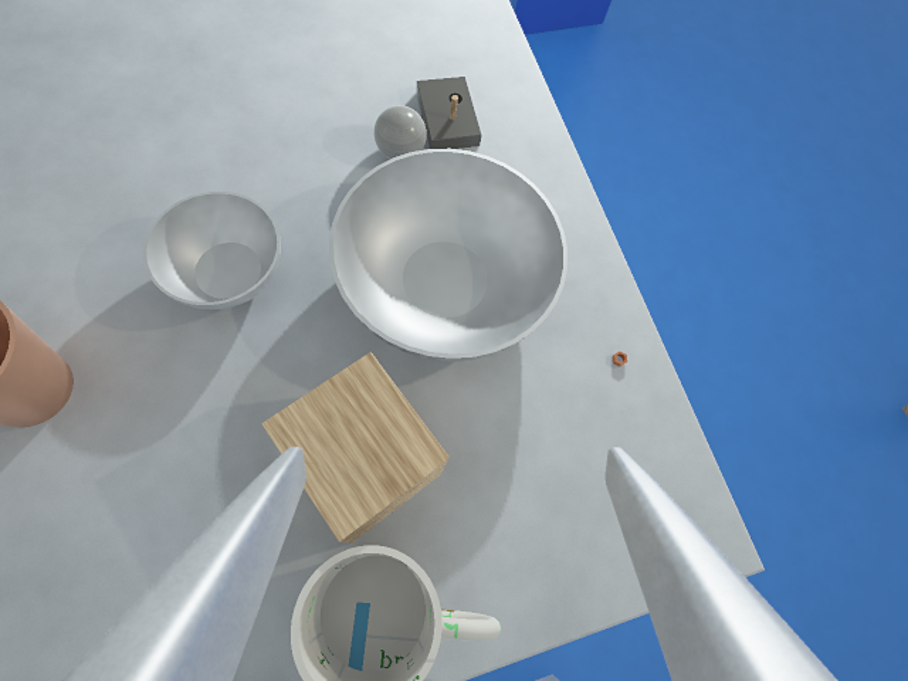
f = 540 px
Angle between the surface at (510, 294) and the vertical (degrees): 57
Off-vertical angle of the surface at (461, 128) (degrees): 90
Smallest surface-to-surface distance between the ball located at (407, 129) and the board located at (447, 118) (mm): 5
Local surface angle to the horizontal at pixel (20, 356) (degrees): 82
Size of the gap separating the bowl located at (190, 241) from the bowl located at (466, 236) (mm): 37
